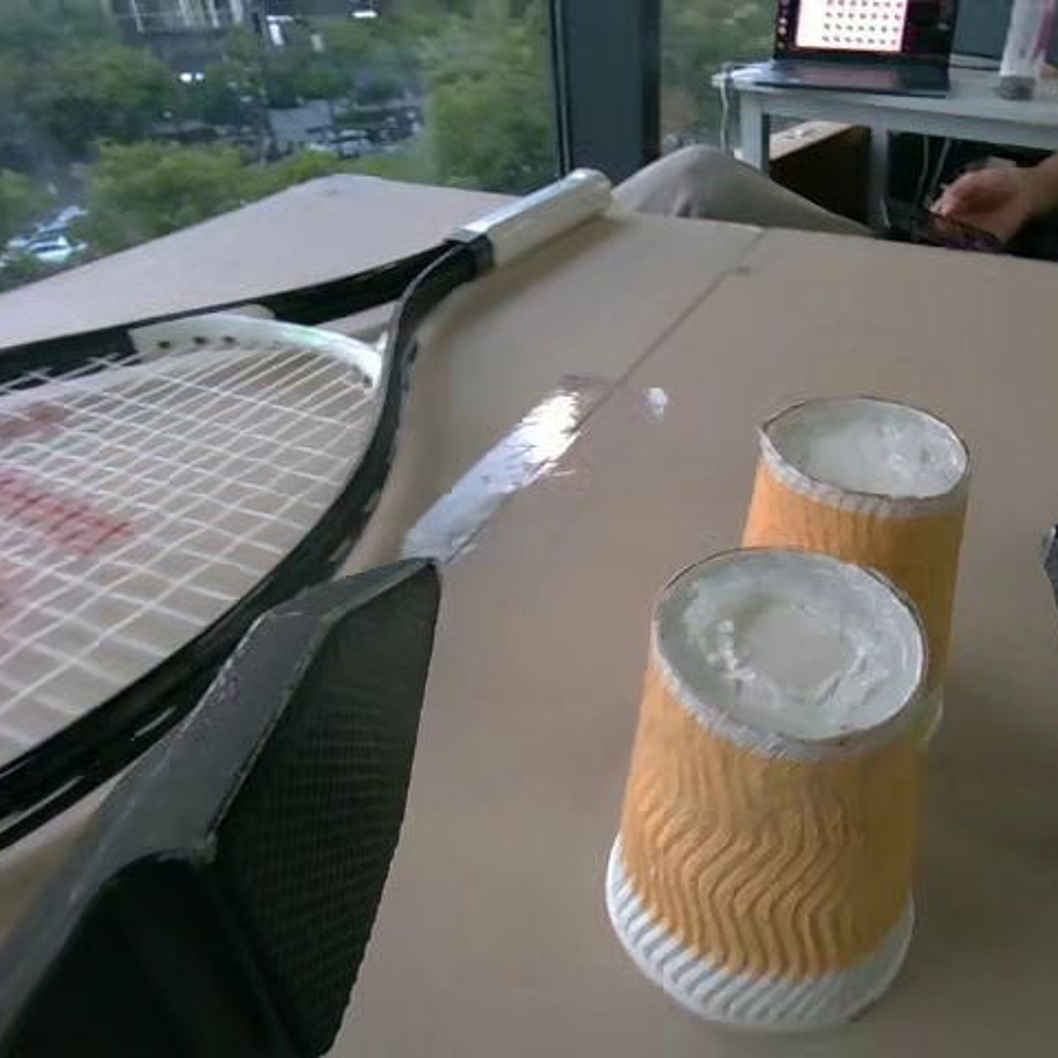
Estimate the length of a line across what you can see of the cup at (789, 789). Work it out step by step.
Actual size ~ 5.5 cm
Edges: (629, 781), (918, 797)
Size in pixels = sqrt((918 - 629)**2 + (797 - 781)**2) = 289 px
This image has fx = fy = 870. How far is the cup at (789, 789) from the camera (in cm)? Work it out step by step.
Depth = focal length * actual size / size in pixels = 870 * 5.5 / 289 = 16.6 cm
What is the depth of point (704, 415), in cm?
38.8
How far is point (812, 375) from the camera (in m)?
0.42
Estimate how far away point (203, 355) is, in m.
0.41
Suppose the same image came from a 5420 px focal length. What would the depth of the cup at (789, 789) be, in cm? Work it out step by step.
Depth = focal length * actual size / size in pixels = 5420 * 5.5 / 289 = 103.1 cm
